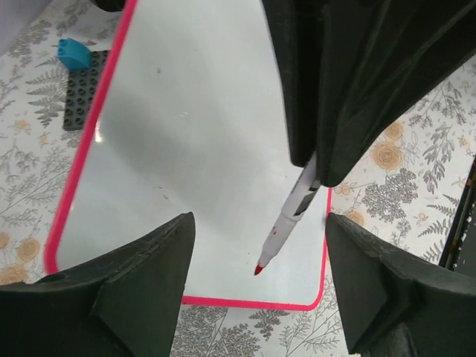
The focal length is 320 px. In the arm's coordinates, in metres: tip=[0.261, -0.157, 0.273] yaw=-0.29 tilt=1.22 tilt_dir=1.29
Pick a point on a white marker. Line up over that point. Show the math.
White marker: pixel (308, 185)
Spot straight below the gripper: (266, 269)
Error right in the image ~ 0.021 m
Error up in the image ~ 0.009 m
Image right, in the arm's axes = (cos(yaw), sin(yaw)) = (cos(-0.29), sin(-0.29)) = (0.958, -0.286)
Image up, in the arm's axes = (-sin(yaw), cos(yaw)) = (0.286, 0.958)
Move = error right * image right + error up * image up = 0.021 * (0.958, -0.286) + 0.009 * (0.286, 0.958) = (0.023, 0.003) m
Goal = tip + move = (0.261, -0.157) + (0.023, 0.003) = (0.284, -0.154) m
Distance to move = sqrt(0.023**2 + 0.003**2) = 0.023 m
Lined up before the move (within 0.02 m)? 0.023 >= 0.02, so no
